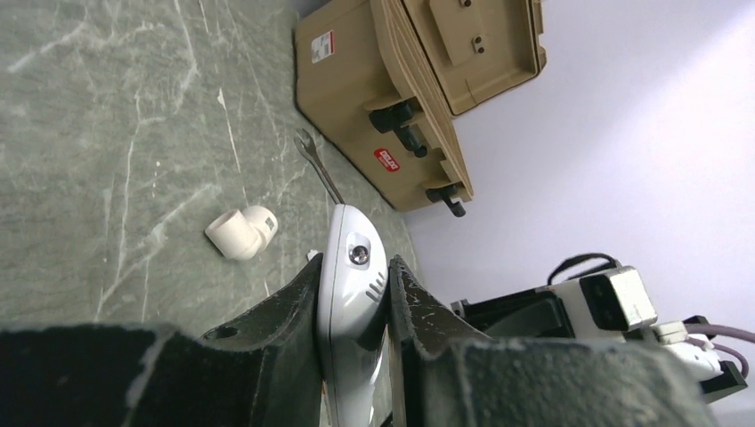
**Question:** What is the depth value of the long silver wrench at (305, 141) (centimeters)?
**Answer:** 56.6 centimeters

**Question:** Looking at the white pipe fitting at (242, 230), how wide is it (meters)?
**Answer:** 0.058 meters

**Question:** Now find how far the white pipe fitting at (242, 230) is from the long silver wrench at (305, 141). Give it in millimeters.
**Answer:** 266 millimeters

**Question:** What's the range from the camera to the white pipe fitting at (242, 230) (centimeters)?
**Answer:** 32.9 centimeters

